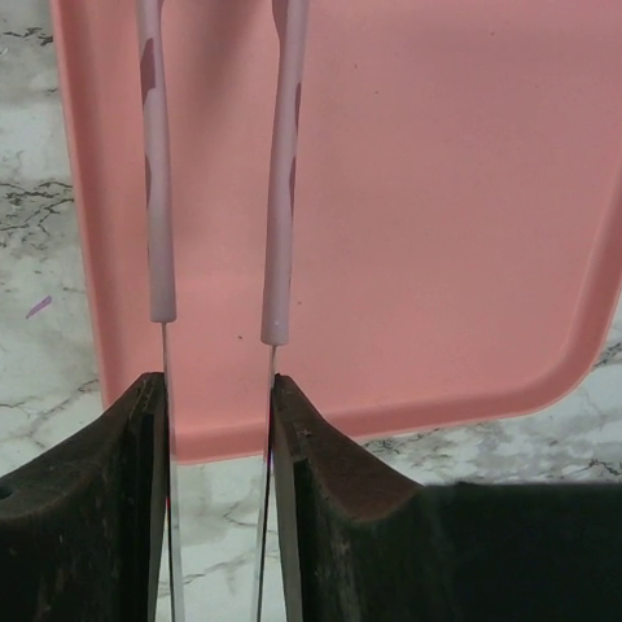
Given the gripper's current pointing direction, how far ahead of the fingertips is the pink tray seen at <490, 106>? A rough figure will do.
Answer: The pink tray: 11 centimeters.
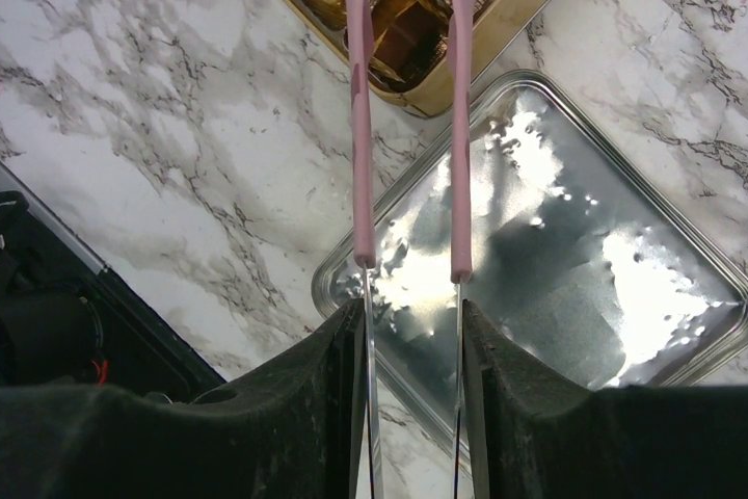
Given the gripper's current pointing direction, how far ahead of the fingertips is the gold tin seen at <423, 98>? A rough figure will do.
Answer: The gold tin: 11 centimeters.
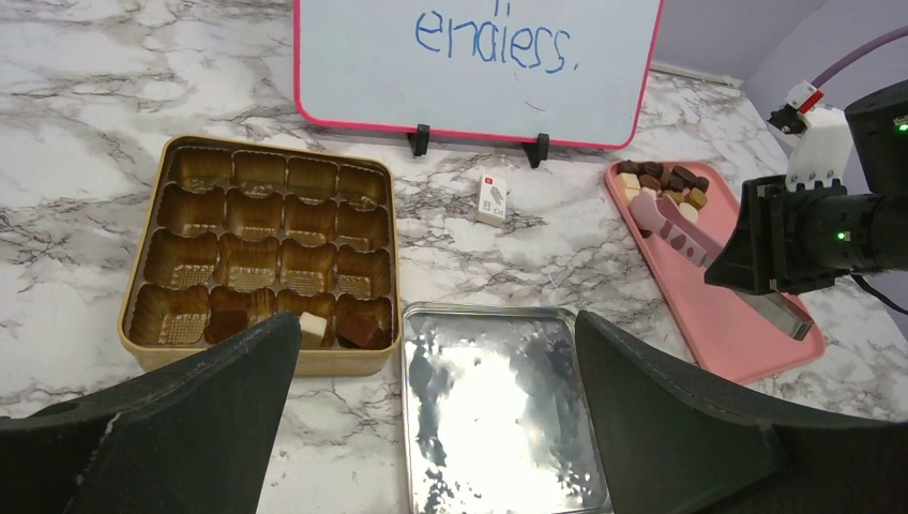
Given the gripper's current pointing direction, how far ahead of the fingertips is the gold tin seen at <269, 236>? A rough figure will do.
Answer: The gold tin: 19 centimeters.
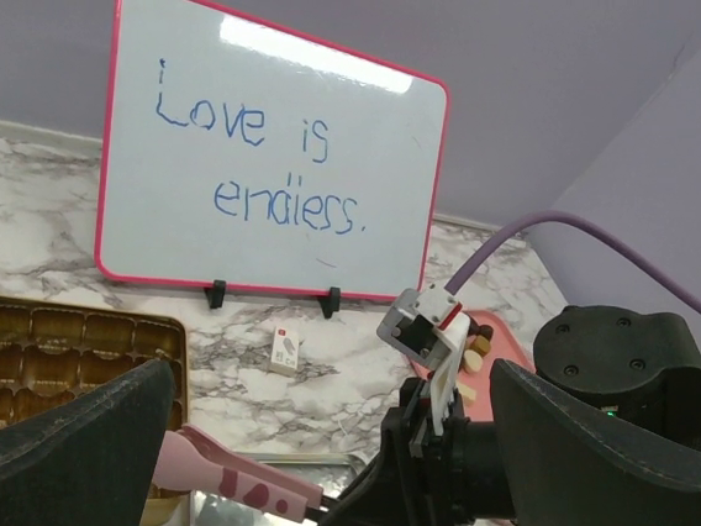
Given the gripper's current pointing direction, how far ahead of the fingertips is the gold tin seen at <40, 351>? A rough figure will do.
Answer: The gold tin seen at <40, 351>: 18 centimeters.
